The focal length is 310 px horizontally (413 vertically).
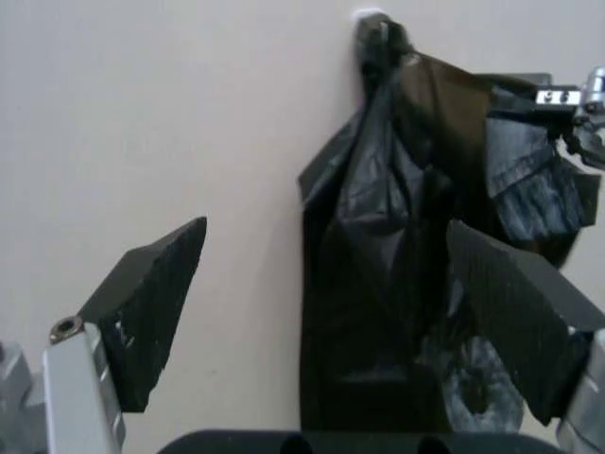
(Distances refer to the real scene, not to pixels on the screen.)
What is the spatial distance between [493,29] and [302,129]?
33.6cm

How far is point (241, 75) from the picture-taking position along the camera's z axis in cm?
38.3

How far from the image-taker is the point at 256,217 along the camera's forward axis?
416 mm

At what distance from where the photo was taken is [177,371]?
1.361ft

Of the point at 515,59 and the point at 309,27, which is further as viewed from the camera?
the point at 515,59

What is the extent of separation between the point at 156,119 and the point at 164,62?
50 millimetres

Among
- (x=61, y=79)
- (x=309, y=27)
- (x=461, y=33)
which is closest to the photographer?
(x=61, y=79)

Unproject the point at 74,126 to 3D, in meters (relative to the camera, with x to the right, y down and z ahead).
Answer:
(-0.251, -0.087, 0.338)

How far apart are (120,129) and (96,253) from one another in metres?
0.12

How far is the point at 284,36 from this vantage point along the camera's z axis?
0.39 metres

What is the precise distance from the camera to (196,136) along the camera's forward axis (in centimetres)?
37.8

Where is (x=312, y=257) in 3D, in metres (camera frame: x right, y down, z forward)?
(0.015, 0.026, 0.397)

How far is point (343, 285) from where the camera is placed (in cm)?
37.9

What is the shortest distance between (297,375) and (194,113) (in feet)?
1.04

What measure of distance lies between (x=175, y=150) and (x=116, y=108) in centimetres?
7.0

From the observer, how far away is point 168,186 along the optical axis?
1.236 ft

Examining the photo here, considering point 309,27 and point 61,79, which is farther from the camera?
point 309,27

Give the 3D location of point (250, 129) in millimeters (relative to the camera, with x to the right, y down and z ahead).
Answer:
(-65, -98, 396)

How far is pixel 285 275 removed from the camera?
443mm

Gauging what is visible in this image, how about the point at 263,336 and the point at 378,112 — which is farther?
the point at 263,336

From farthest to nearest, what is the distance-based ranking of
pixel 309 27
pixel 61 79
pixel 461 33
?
pixel 461 33 > pixel 309 27 > pixel 61 79

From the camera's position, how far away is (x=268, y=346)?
1.479 ft

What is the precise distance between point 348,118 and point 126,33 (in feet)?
0.92
